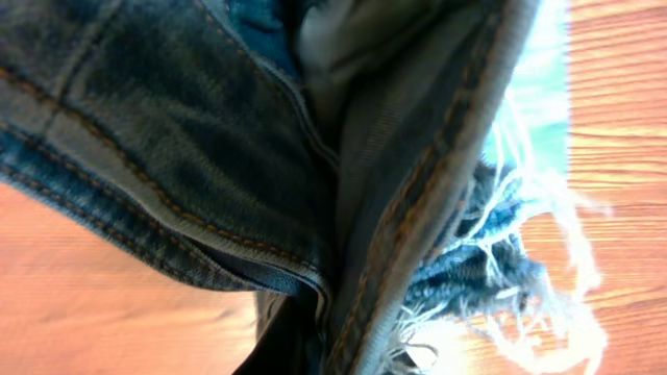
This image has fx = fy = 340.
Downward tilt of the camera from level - 72 deg
